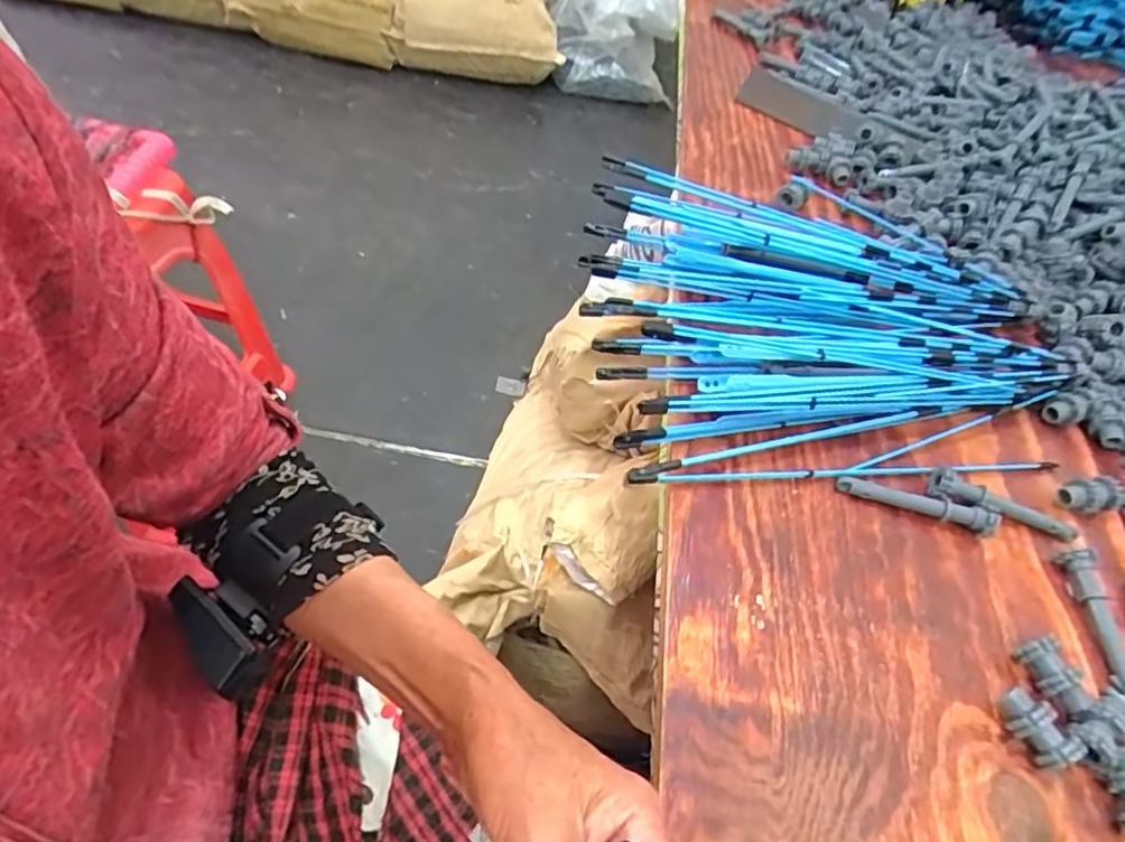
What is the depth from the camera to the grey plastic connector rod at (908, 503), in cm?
42.5
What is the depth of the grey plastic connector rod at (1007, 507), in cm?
43.5
